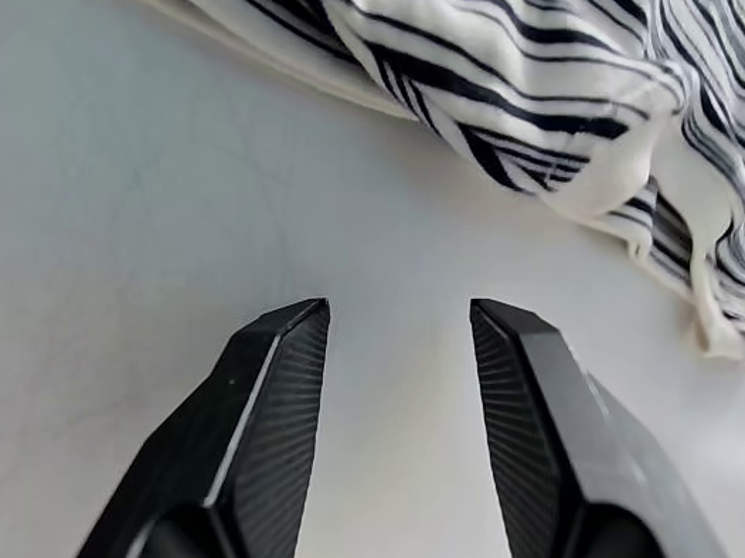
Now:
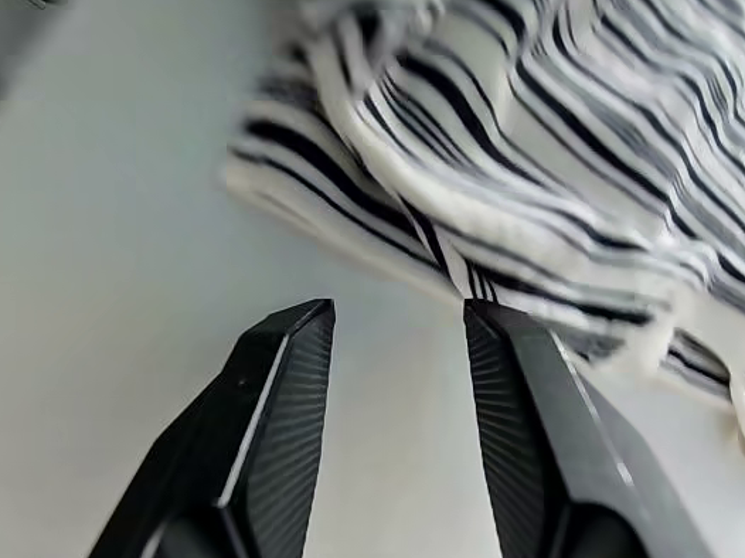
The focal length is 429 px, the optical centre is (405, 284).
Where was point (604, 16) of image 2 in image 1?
out of view
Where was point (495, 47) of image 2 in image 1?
out of view
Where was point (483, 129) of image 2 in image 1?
out of view
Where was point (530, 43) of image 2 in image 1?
out of view
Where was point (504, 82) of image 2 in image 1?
out of view
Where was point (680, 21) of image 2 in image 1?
out of view
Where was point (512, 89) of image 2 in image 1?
out of view
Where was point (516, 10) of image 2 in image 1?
out of view
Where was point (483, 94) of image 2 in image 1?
out of view
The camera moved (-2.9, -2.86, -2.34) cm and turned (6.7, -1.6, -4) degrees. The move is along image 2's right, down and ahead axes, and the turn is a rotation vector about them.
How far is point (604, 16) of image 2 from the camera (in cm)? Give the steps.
Match in image 1: out of view, so can't triangulate
Estimated depth ≈ 12.1 cm
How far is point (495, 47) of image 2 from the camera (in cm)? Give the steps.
Match in image 1: out of view, so can't triangulate
Estimated depth ≈ 9.6 cm
